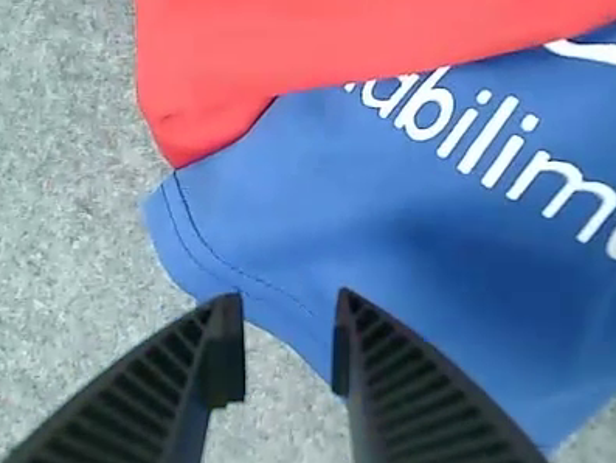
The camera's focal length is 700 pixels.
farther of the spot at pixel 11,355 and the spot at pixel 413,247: spot at pixel 11,355
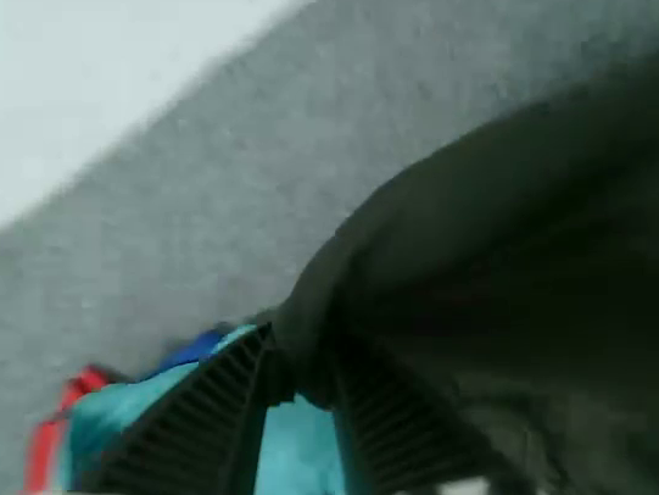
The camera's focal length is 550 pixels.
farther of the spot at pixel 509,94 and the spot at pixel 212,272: spot at pixel 212,272
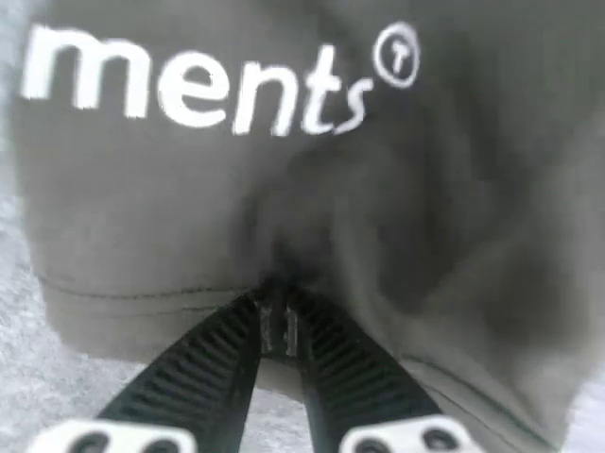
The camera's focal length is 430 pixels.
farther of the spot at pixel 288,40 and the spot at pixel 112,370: spot at pixel 112,370
